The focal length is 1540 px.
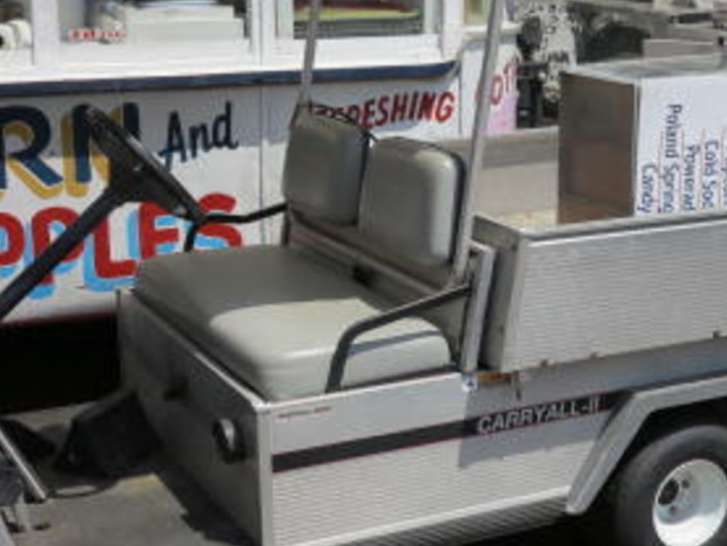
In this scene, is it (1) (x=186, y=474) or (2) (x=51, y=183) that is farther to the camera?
(2) (x=51, y=183)

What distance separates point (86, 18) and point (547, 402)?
2.80 metres

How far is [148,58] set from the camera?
6236mm

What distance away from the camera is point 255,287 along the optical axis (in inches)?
190

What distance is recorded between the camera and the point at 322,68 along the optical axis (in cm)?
644

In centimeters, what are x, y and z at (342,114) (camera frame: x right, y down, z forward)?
(-8, -61, 589)

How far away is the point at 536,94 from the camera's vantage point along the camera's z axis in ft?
33.5

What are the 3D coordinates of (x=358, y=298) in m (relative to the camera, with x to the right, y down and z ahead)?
(-0.02, 0.08, 4.71)

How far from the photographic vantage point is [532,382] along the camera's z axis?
4487mm

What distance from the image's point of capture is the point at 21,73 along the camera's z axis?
19.8 feet

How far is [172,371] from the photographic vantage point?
4.76 meters

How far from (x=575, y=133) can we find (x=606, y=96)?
0.98 ft

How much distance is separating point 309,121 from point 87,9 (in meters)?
1.52

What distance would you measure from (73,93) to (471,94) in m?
1.83

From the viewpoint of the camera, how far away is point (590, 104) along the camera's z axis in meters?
4.93

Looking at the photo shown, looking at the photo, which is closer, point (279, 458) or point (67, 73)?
point (279, 458)

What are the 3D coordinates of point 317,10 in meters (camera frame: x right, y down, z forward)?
(-0.17, -0.96, 5.61)

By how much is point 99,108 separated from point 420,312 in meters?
2.33

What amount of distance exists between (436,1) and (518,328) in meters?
2.78

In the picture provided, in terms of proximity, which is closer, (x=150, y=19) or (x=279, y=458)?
(x=279, y=458)

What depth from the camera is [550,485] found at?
4628 mm
